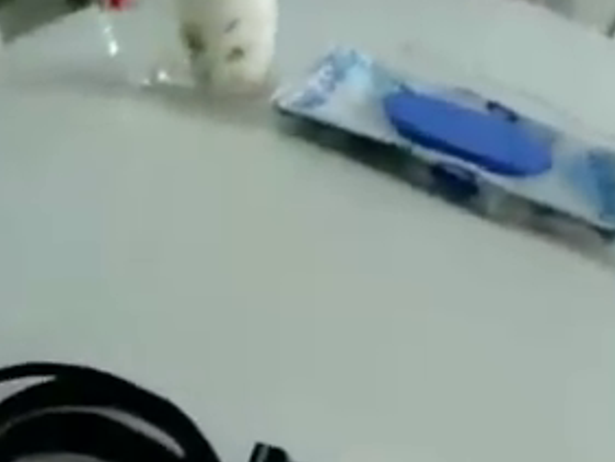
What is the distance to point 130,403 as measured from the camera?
12.2 centimetres

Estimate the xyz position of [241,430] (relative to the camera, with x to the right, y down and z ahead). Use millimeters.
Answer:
(-19, 59, 129)

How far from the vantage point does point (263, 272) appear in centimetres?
17.9

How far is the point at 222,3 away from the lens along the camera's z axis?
24.6cm

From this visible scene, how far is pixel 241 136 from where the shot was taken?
0.844ft

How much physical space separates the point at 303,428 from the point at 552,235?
0.537 ft

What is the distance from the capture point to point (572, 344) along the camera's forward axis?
16.5 centimetres

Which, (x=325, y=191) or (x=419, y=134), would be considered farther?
(x=419, y=134)

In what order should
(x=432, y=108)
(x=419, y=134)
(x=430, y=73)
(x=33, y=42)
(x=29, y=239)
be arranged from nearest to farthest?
(x=29, y=239), (x=419, y=134), (x=432, y=108), (x=430, y=73), (x=33, y=42)

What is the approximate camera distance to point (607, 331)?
0.563 feet

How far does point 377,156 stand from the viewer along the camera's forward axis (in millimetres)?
250

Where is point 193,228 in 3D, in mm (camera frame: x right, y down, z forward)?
(-48, -2, 196)

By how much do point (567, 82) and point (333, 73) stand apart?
29.5cm

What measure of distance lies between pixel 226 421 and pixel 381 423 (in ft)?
0.160

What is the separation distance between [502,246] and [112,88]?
0.280 meters

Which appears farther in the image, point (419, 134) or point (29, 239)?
point (419, 134)

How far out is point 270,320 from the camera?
16.2 cm
